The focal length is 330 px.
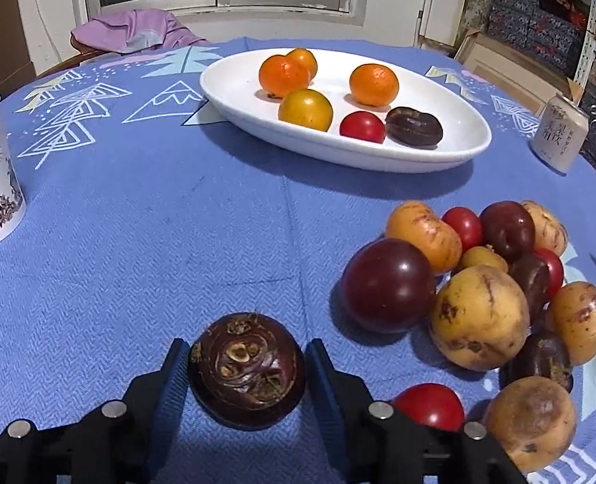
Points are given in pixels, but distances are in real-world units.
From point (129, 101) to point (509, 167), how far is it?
391 millimetres

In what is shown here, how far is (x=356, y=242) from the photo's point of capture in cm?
17.4

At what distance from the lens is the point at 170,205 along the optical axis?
17.7 centimetres

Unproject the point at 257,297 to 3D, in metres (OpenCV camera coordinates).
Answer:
(-0.017, 0.025, 0.142)

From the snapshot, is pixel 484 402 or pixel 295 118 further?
pixel 295 118

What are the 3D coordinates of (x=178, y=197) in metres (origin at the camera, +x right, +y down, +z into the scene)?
(-0.069, -0.027, 0.183)

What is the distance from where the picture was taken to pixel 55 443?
2.06 inches

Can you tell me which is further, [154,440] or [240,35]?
[240,35]

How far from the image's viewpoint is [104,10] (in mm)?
926

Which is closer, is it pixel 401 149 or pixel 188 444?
pixel 188 444

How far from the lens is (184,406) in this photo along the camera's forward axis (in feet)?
0.339

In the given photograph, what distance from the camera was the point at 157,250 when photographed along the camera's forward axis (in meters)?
0.153

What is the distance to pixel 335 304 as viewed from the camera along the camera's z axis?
14.5cm

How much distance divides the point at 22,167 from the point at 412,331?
30.7 cm

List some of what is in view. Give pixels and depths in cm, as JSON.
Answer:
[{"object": "dark brown round fruit", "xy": [246, 375], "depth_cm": 9.6}, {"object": "white oval plate", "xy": [240, 83], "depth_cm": 28.6}, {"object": "purple cloth", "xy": [134, 29], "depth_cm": 74.8}]

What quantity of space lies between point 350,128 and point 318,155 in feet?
0.107

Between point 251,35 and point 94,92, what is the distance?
1056 mm

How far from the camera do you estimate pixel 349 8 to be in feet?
3.939
